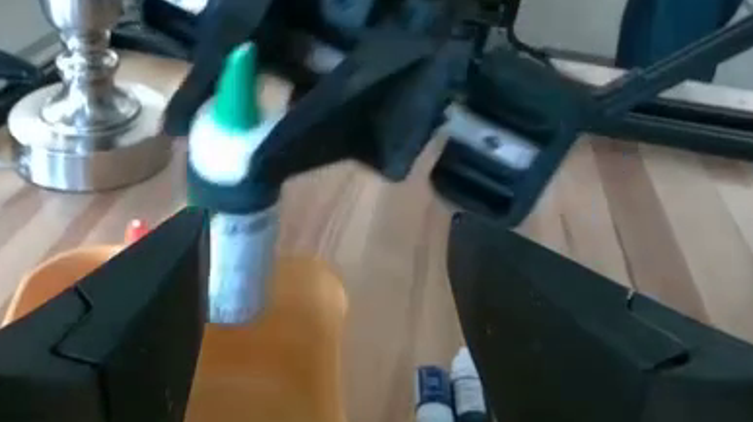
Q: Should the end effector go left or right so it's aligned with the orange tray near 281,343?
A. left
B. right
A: A
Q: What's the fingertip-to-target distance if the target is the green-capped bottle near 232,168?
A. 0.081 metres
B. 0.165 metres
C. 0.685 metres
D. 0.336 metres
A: A
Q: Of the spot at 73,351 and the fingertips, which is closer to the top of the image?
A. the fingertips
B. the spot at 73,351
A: A
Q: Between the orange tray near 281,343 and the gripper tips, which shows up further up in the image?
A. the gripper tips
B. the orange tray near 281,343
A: A
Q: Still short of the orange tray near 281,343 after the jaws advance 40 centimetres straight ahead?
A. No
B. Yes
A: A
